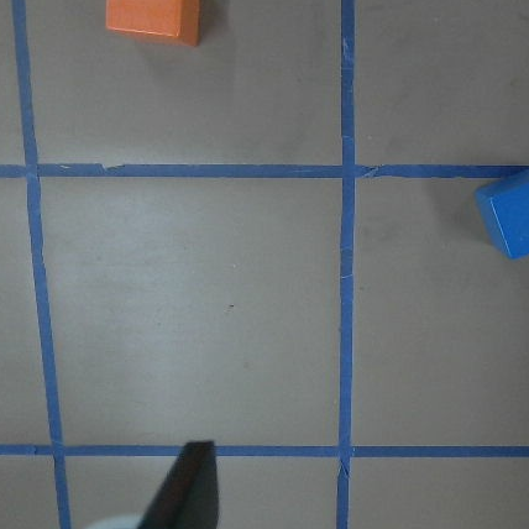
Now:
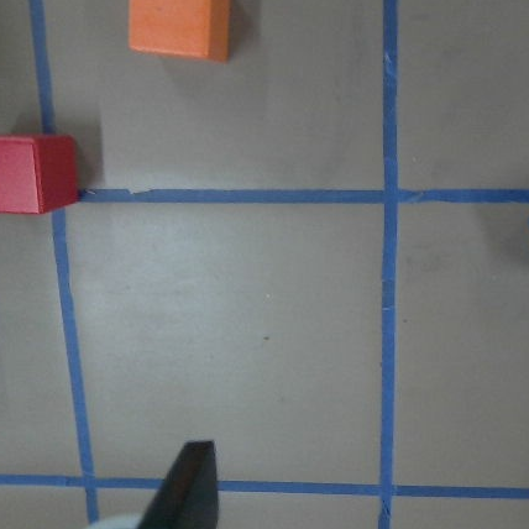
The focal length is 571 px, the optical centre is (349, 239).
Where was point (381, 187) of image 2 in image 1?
[339, 162]
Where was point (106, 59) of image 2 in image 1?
[83, 41]
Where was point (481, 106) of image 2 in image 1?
[429, 89]
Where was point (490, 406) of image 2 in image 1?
[441, 368]
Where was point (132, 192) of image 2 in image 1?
[105, 166]
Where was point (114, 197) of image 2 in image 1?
[87, 171]
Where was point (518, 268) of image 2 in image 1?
[465, 239]
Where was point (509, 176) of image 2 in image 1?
[456, 153]
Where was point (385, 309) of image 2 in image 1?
[343, 278]
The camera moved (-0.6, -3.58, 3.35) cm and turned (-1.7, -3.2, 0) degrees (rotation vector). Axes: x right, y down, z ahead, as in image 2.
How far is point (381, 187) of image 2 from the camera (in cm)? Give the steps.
In image 1: (339, 162)
Lens distortion: small
With the camera's turn undone = (339, 162) rotated by (1.7, 3.2, 0) degrees = (371, 145)
Shift in y = 145 - 187 = -42 px
Pixels from centre = 145 - 239 = -94 px
Depth = (focal length * move down - pixels from centre * move ahead) / shift = (571 * (-3.58) - (-94) * 3.35) / (-42) = (-2044.18 - (-314.9)) / (-42) = -1729.28 / (-42) = 41.2 cm
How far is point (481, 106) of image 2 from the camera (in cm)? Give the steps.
In image 1: (429, 89)
Lens distortion: small
With the camera's turn undone = (429, 89) rotated by (1.7, 3.2, 0) degrees = (463, 69)
Shift in y = 69 - 106 = -37 px
Pixels from centre = 69 - 239 = -170 px
Depth = (focal length * move down - pixels from centre * move ahead) / shift = (571 * (-3.58) - (-170) * 3.35) / (-37) = (-2044.18 - (-569.5)) / (-37) = -1474.68 / (-37) = 39.9 cm
